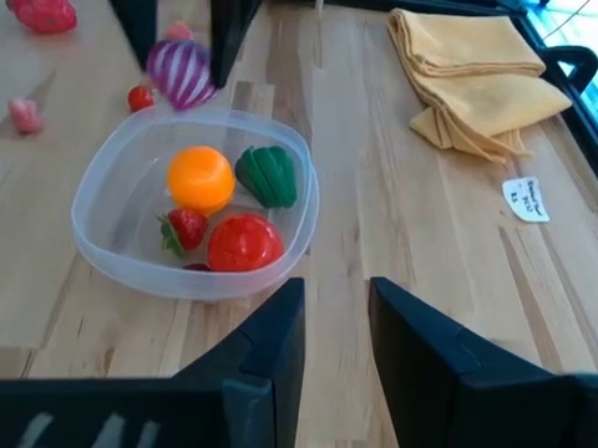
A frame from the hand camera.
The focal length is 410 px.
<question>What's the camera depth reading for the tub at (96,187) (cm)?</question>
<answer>34.6 cm.</answer>
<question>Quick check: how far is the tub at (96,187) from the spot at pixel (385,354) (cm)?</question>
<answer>32.7 cm.</answer>
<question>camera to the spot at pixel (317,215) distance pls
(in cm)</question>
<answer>35.9 cm.</answer>
